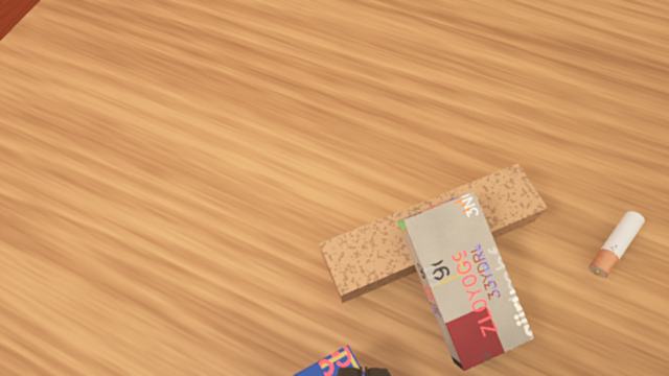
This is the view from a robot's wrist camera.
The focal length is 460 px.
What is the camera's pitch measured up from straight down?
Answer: 25°
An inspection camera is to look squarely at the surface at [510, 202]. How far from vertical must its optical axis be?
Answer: 0°
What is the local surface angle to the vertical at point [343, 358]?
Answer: 68°
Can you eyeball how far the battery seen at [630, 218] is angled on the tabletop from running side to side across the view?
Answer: 48°
